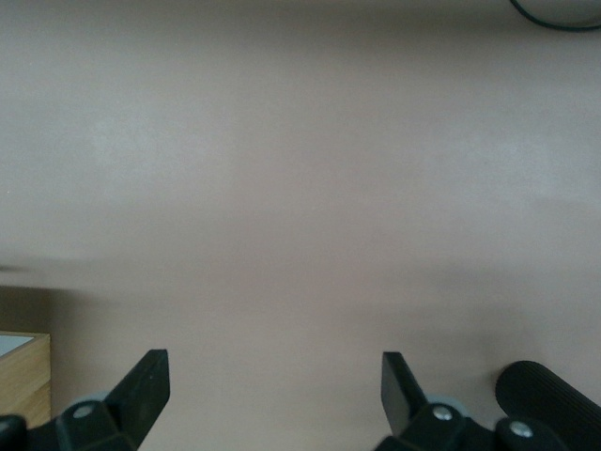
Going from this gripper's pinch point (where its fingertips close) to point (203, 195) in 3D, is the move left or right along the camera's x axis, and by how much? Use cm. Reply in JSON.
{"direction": "left", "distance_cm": 13.6}

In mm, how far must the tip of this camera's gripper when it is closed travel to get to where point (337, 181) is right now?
396

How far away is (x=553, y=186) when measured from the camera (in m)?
0.54

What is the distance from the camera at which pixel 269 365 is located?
56.2 cm

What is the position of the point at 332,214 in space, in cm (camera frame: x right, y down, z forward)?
(4.4, -1.8, 53.9)

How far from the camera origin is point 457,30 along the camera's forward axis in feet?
1.68

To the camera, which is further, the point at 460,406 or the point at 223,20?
the point at 460,406

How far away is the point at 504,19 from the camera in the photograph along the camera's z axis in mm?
511

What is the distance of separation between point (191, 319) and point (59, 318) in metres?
0.20

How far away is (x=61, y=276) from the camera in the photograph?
548mm

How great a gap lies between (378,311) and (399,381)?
0.45 metres

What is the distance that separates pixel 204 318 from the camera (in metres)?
0.56

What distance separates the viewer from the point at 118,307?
55.3 centimetres

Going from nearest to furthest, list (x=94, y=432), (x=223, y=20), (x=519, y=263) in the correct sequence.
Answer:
1. (x=94, y=432)
2. (x=223, y=20)
3. (x=519, y=263)

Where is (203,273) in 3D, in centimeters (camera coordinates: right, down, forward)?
(-15.0, 7.1, 54.8)

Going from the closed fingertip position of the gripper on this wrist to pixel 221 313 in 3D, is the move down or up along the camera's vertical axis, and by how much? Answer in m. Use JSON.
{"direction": "down", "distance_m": 0.072}

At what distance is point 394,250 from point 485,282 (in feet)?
0.48

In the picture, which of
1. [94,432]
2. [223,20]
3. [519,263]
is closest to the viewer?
[94,432]

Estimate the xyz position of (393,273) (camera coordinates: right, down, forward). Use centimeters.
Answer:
(13.7, 7.1, 54.8)

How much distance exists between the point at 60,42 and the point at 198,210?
0.31 meters

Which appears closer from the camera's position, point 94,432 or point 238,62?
point 94,432

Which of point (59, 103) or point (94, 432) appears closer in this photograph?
point (94, 432)

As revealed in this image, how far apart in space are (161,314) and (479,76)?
1.926 ft

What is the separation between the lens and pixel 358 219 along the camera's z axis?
0.54m

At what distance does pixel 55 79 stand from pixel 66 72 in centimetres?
1.8

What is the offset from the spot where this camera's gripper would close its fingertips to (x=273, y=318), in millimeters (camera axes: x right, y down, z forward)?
(-34, 81, 391)

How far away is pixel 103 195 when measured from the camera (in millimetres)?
535
